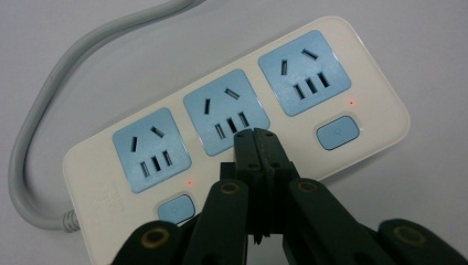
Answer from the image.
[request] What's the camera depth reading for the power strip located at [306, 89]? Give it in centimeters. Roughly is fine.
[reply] Roughly 11 cm.
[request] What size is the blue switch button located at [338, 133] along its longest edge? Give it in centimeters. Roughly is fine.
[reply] I'd guess 2 cm.
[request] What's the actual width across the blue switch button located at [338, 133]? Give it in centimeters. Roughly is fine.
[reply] I'd put it at 1 cm.
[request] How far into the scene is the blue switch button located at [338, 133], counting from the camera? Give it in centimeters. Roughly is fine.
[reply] I'd say 11 cm.
